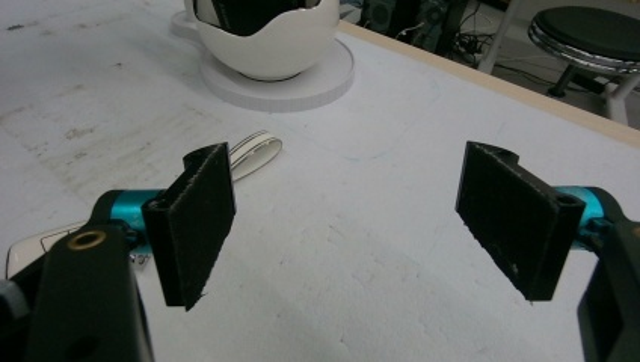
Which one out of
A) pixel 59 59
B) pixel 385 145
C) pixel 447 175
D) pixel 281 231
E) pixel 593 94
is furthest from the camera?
pixel 593 94

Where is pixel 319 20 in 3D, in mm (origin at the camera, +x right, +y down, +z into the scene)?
(0, -134, 273)

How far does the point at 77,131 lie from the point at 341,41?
1.021ft

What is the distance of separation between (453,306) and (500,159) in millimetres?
136

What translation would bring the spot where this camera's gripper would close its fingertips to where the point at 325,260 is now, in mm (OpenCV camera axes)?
(-5, 45, 100)

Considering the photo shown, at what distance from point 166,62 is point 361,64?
222 mm

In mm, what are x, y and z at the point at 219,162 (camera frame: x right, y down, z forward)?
(-30, -6, 100)

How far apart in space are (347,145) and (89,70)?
0.949 ft

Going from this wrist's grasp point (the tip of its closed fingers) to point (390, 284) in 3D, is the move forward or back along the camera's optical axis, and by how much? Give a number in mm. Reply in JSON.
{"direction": "forward", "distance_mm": 91}

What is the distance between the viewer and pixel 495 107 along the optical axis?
342mm

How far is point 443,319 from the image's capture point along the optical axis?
0.191 m

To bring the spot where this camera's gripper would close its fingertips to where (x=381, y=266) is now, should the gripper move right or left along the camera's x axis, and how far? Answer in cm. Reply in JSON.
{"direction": "right", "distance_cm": 3.1}

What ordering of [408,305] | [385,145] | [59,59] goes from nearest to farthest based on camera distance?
[408,305] < [385,145] < [59,59]

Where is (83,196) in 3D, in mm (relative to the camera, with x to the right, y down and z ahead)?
(-170, 12, 234)

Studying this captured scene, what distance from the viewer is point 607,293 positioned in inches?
2.49

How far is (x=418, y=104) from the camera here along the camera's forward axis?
338 millimetres

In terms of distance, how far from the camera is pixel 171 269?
7.4cm

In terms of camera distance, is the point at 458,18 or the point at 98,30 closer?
the point at 98,30

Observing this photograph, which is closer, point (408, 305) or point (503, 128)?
point (408, 305)

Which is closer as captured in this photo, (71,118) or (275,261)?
(275,261)

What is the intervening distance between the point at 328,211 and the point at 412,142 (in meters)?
0.113

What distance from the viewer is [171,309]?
0.185 metres

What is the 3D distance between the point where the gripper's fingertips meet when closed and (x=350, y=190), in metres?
0.142

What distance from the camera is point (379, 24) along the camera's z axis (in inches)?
59.19

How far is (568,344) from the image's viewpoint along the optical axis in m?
0.185

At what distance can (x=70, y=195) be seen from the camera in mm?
234

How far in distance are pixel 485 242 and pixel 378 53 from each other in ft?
1.176
